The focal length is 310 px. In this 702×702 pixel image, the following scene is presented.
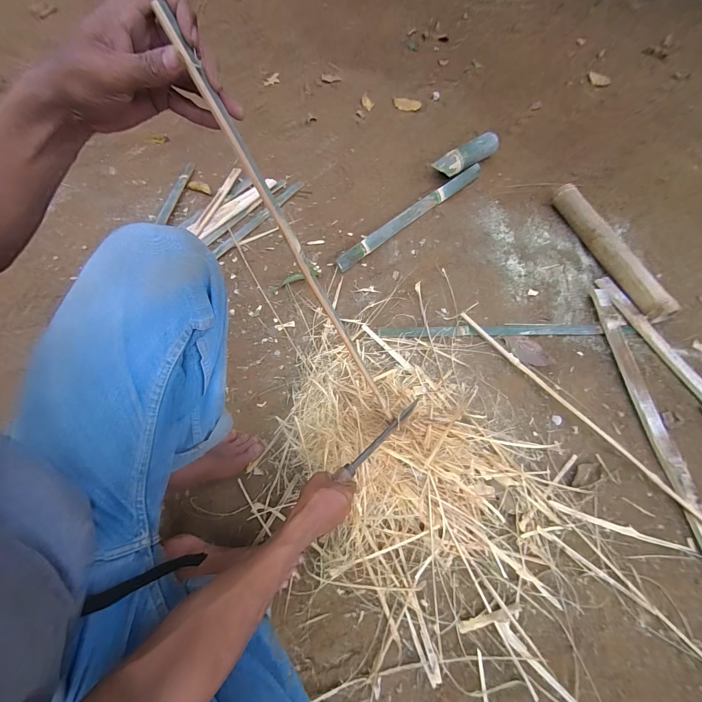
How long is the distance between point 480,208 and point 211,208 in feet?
2.883

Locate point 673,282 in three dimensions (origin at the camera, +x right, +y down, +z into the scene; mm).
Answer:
(927, -196, 884)

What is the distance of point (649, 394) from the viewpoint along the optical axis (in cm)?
72.0

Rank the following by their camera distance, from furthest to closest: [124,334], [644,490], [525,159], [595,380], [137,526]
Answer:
[525,159] → [595,380] → [644,490] → [137,526] → [124,334]

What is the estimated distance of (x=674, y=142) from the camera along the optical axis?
122.0 cm

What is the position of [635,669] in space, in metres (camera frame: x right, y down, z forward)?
(0.470, 0.526, 0.509)

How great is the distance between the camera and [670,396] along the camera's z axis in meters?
0.726

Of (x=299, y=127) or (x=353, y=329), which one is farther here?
(x=299, y=127)

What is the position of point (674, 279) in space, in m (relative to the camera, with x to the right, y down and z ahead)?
(0.931, -0.205, 0.887)

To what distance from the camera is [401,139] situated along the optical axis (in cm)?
122.0

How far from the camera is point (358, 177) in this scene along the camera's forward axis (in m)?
1.125

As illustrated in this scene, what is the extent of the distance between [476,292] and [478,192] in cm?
45.1

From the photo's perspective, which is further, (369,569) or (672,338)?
(672,338)

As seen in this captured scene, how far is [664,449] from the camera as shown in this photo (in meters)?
0.651

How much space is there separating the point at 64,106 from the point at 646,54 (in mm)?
2362

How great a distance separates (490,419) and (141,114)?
2.460 feet

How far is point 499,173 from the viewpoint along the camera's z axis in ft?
3.706

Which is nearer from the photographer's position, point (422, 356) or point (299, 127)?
point (422, 356)

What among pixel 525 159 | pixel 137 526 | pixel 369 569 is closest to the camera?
pixel 137 526

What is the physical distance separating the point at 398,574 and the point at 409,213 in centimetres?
94.2

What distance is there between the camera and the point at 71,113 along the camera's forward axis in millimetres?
267

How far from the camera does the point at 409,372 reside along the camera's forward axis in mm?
723

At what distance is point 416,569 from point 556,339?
643mm
